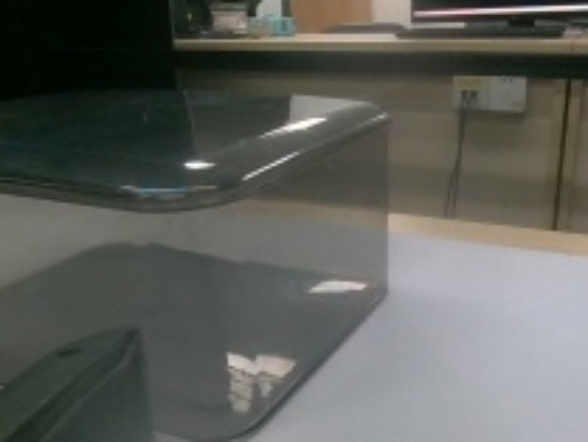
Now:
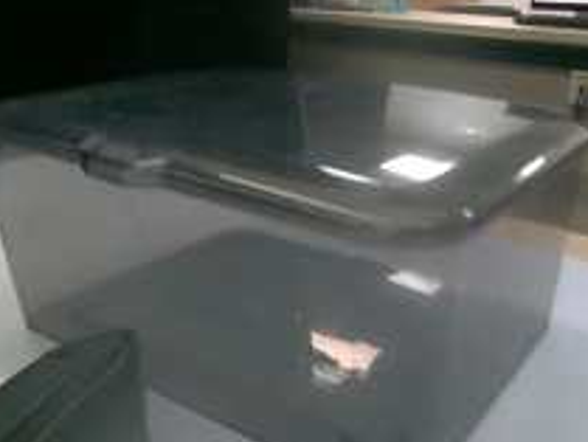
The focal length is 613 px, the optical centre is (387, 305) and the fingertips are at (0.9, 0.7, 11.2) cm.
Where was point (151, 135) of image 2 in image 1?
out of view
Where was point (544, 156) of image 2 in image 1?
[336, 135]
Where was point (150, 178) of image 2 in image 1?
out of view
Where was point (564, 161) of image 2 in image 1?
[354, 139]
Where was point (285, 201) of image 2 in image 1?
[80, 186]
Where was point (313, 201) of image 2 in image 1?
[103, 182]
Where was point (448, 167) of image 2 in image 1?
[233, 146]
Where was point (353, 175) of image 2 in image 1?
[140, 159]
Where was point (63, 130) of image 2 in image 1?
out of view
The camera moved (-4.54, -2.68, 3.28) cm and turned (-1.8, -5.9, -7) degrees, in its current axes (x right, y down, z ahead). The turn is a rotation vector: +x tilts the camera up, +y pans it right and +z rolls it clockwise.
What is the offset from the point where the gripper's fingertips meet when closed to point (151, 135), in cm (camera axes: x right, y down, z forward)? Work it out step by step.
Same point in image 1: out of view, so can't triangulate
Depth by eye ~ 21.4 cm
Right of the camera = (x - centre x) * depth / focal length = (151 - 387) * 21.4 / 613 = -8.2 cm
Down from the camera = (y - centre y) * depth / focal length = (135 - 305) * 21.4 / 613 = -5.9 cm
From the fingertips = (right, down, depth) - fingertips = (-8.2, -5.9, 21.4) - (0.9, 0.7, 11.2) = (-9.1, -6.6, 10.2) cm
Between the fingers? no
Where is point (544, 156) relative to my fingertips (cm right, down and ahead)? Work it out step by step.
Same point in image 1: (336, 135)
Lens distortion: small
Without the rotation = (336, 135) rotated by (1.8, 5.9, 7) degrees = (421, 113)
Disparity in x = 421 - 544 = -123 px
Pixels from centre = 421 - 387 = 34 px
Depth = (focal length * move right - pixels from centre * move ahead) / disparity = (613 * (-4.54) - 34 * 3.28) / (-123) = (-2783.02 - 111.52) / (-123) = -2894.54 / (-123) = 23.5 cm
Right of the camera = (x - centre x) * depth / focal length = (544 - 387) * 23.5 / 613 = 6.0 cm
Down from the camera = (y - centre y) * depth / focal length = (156 - 305) * 23.5 / 613 = -5.7 cm
From the fingertips = (right, down, depth) - fingertips = (6.0, -5.7, 23.5) - (0.9, 0.7, 11.2) = (5.1, -6.4, 12.3) cm
Between the fingers? no
